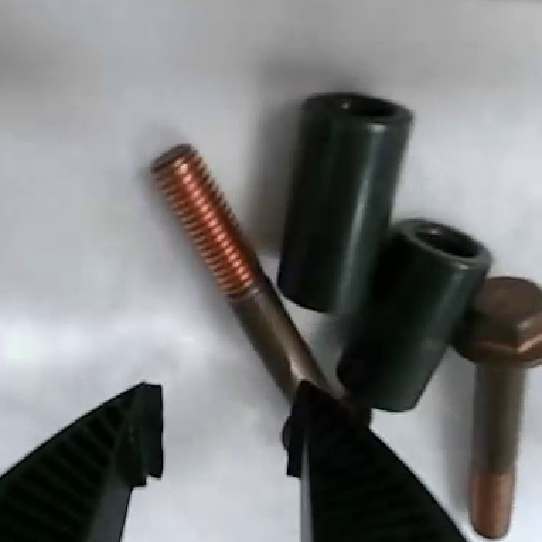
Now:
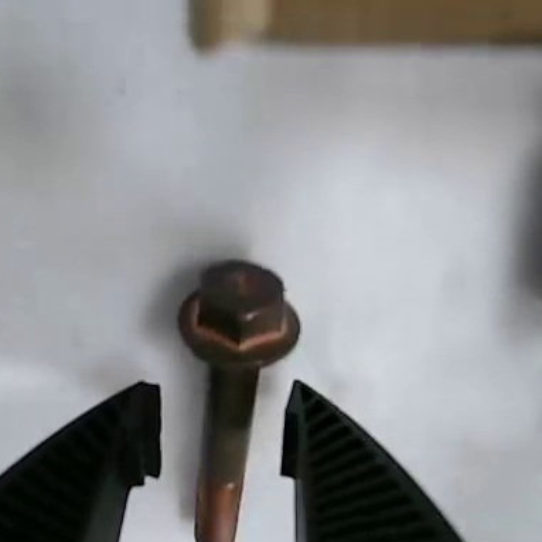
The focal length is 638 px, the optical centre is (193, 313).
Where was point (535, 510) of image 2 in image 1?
hidden
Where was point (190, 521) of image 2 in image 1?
hidden
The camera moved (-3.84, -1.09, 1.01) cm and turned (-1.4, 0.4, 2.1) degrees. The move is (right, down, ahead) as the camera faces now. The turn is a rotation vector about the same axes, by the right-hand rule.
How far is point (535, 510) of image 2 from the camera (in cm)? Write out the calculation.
Same point in image 1: hidden, so can't triangulate
Estimated depth ≈ 15.1 cm
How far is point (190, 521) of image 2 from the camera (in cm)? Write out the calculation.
Same point in image 1: hidden, so can't triangulate
Estimated depth ≈ 15.3 cm
